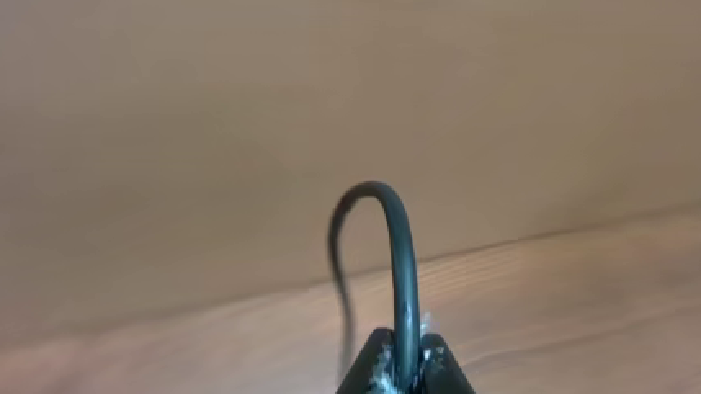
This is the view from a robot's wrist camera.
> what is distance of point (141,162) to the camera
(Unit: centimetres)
49.7 centimetres.
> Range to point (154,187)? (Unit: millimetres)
523 millimetres.
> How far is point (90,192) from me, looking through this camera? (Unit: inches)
19.9 inches.
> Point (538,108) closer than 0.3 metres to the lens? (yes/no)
No.
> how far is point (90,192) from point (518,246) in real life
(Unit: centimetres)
57.6 centimetres.
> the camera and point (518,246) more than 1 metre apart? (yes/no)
No.
